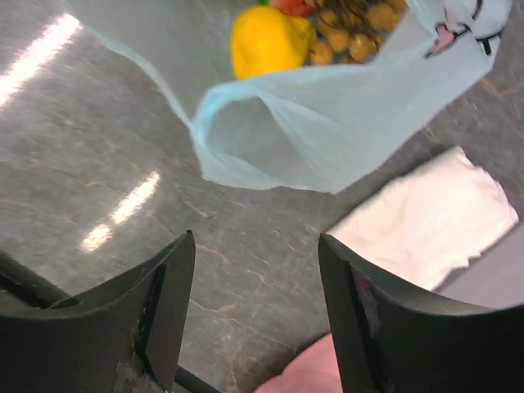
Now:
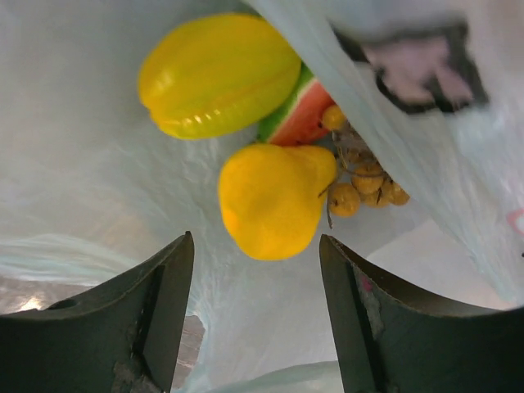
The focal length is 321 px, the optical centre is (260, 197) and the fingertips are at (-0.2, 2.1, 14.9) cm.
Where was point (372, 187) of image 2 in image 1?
[342, 43]
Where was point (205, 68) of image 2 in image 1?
out of view
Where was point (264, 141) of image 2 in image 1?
[265, 4]
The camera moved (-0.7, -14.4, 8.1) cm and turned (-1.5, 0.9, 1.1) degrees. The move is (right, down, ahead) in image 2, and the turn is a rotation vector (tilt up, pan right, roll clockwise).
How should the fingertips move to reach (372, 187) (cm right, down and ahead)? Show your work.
Same point in image 1: (342, 43)
Lens distortion: small
With the camera's turn undone = (342, 43) rotated by (1.5, -0.9, -1.1) degrees = (335, 32)
Disparity in y = 32 - 187 = -155 px
Pixels from centre = 32 - 197 = -165 px
Depth = (focal length * move down - pixels from centre * move ahead) / disparity = (321 * (-14.4) - (-165) * 8.1) / (-155) = (-4622.4 - (-1336.5)) / (-155) = -3285.9 / (-155) = 21.2 cm
Right of the camera = (x - centre x) * depth / focal length = (372 - 260) * 21.2 / 321 = 7.4 cm
Down from the camera = (y - centre y) * depth / focal length = (187 - 197) * 21.2 / 321 = -0.7 cm
Offset = (right, down, depth) - fingertips = (7.4, -0.7, 21.2) - (-0.2, 2.1, 14.9) = (7.6, -2.8, 6.3) cm
Is that point where the fingertips would close? no
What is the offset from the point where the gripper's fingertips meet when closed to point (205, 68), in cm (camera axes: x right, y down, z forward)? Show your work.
Same point in image 1: out of view, so can't triangulate
Estimated depth: about 16.8 cm
Right of the camera = (x - centre x) * depth / focal length = (205 - 260) * 16.8 / 321 = -2.9 cm
Down from the camera = (y - centre y) * depth / focal length = (68 - 197) * 16.8 / 321 = -6.8 cm
Offset = (right, down, depth) - fingertips = (-2.9, -6.8, 16.8) - (-0.2, 2.1, 14.9) = (-2.7, -8.9, 1.9) cm
Is that point where the fingertips would close? no
